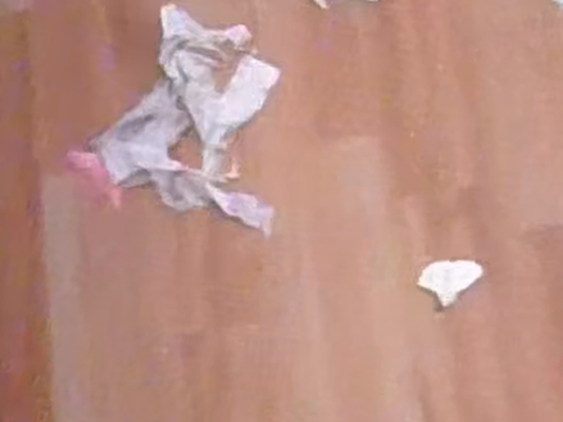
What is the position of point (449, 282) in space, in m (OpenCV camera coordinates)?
(0.104, 0.045, 0.615)

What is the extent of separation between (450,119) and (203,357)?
215 millimetres

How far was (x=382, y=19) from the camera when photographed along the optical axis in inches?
26.26

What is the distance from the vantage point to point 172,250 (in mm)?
636

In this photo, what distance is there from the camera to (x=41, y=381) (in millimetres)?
618

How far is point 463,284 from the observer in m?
0.615

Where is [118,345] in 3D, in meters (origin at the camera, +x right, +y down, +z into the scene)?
(-0.095, 0.080, 0.623)

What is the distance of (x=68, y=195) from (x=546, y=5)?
0.335m

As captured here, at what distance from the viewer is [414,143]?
0.644 m

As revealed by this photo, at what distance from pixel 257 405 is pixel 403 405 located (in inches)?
3.43

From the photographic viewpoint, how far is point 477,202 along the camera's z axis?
630 millimetres

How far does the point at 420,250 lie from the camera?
624 mm

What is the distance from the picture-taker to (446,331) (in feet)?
2.013

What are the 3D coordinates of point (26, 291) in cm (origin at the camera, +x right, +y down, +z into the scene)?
(-15.1, 4.8, 63.5)

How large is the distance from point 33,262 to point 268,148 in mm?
157

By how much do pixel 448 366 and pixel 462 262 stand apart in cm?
6.4

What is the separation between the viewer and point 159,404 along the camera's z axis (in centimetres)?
61.4

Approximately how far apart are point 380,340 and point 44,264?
0.209 meters
